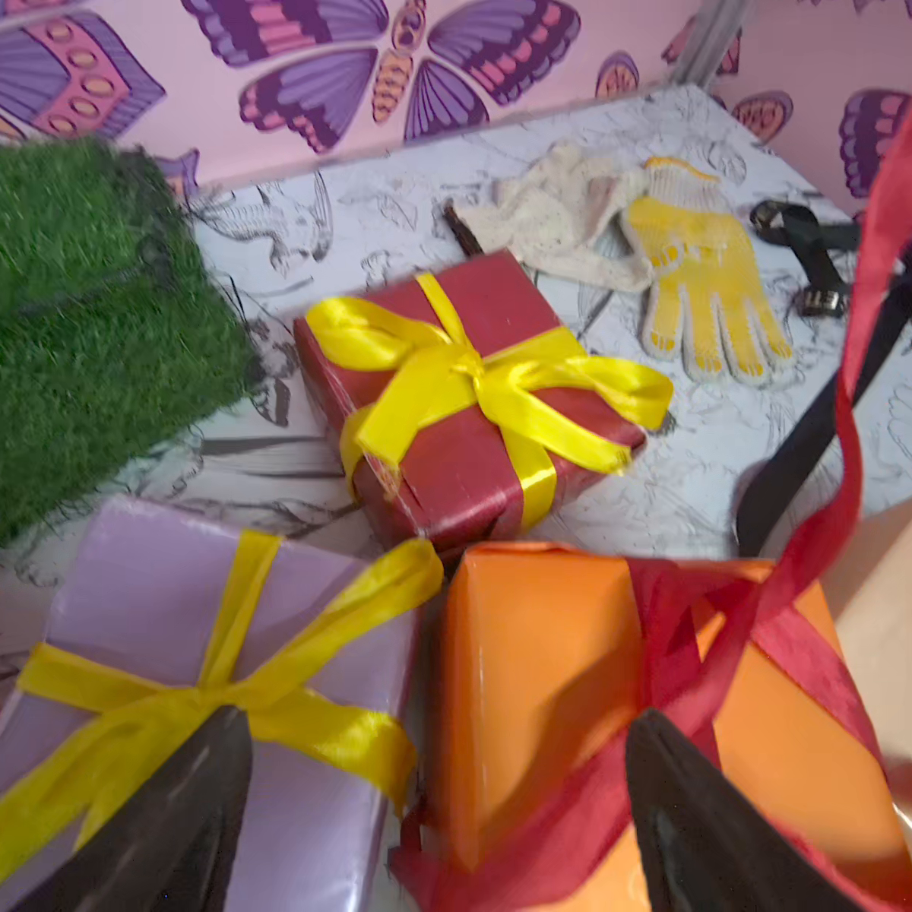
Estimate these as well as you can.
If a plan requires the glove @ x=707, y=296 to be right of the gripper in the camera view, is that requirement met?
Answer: yes
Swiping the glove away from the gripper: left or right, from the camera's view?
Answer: right
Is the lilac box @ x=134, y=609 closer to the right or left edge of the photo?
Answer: left
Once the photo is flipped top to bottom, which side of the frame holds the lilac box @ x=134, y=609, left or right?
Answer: left
